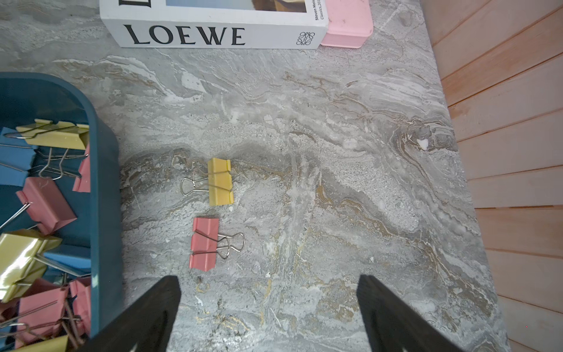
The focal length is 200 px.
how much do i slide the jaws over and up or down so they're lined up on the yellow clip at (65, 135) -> left by 212 millimetres / up by 31 millimetres
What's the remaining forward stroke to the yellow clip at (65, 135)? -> ~133 millimetres
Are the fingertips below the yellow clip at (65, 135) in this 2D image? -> yes
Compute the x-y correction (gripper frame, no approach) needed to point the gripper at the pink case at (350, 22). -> right by 117 millimetres / up by 145 millimetres
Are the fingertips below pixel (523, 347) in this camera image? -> no
